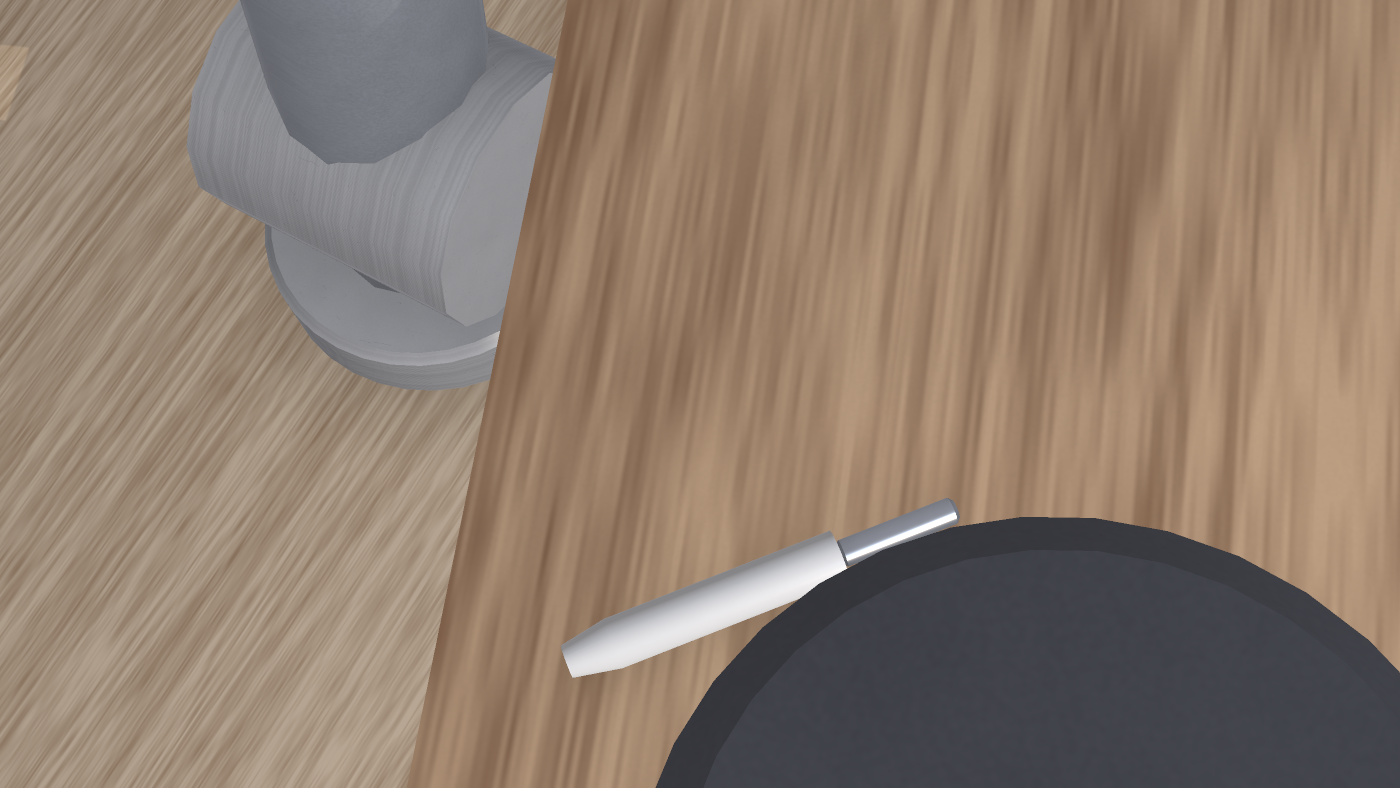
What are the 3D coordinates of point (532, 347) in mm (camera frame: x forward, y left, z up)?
(292, 26, 7)

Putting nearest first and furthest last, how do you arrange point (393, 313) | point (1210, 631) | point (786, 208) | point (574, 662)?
1. point (1210, 631)
2. point (574, 662)
3. point (786, 208)
4. point (393, 313)

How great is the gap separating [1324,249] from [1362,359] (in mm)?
18

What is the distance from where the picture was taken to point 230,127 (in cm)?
72.0

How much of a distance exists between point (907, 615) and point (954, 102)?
17.0cm

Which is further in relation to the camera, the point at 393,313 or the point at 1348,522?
the point at 393,313

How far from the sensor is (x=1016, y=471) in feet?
0.912

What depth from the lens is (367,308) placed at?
2.603 ft

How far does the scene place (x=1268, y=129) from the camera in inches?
11.64

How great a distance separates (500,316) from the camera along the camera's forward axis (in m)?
0.787

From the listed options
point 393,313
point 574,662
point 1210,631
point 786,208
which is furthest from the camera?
point 393,313

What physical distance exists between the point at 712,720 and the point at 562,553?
0.440 ft

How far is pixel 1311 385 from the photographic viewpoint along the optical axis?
279mm

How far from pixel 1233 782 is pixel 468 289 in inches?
24.09

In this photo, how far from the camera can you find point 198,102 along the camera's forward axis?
2.369 ft

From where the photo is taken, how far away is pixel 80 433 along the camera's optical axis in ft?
2.694

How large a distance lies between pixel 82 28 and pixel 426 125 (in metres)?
0.294

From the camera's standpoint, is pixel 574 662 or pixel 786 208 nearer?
pixel 574 662

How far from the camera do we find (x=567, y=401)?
0.288 metres

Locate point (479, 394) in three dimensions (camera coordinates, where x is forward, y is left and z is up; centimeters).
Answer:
(81.3, 9.4, 0.0)

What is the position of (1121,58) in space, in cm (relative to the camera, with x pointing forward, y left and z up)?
(30.2, -6.7, 5.3)

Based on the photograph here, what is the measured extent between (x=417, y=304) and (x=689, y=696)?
542mm
